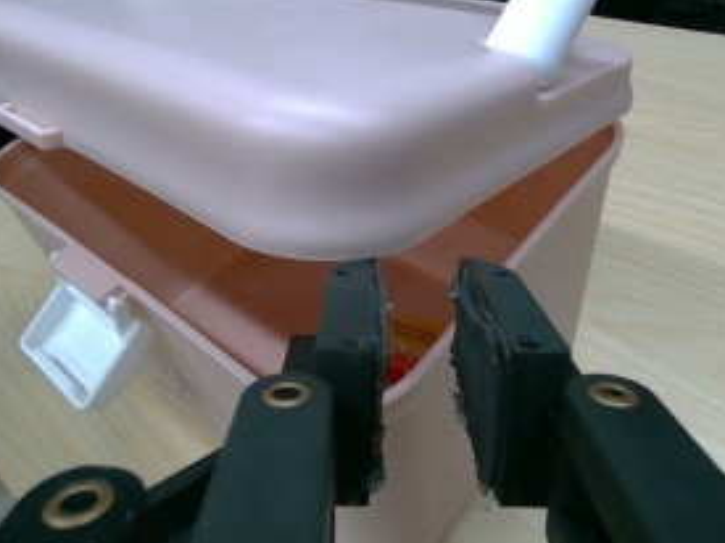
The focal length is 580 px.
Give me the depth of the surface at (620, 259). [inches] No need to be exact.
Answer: That's 13 in.
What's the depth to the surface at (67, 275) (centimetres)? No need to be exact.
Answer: The surface at (67, 275) sits about 18 cm away.
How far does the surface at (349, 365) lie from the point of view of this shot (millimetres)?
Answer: Somewhere near 72 mm.
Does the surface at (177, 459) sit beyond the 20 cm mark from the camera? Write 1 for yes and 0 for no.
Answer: 1
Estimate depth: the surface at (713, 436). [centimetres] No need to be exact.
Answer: Approximately 24 cm.
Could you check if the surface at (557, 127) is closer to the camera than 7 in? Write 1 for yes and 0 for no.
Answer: 1
